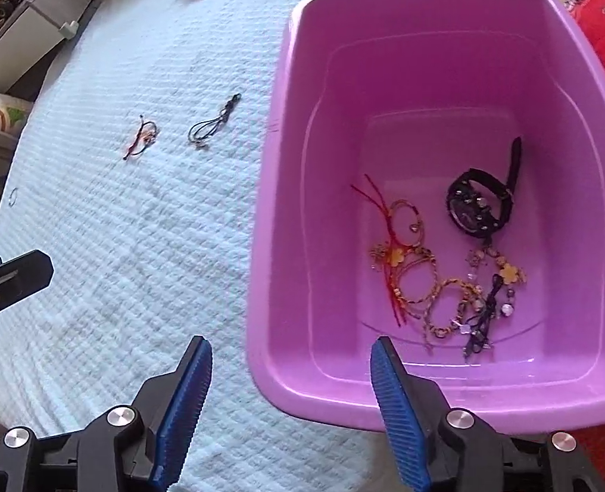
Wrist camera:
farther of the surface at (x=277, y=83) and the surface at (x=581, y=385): the surface at (x=277, y=83)
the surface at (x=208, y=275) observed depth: 45 cm
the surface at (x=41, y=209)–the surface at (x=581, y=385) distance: 94 cm
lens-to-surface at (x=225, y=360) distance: 41 cm
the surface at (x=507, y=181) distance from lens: 36 cm
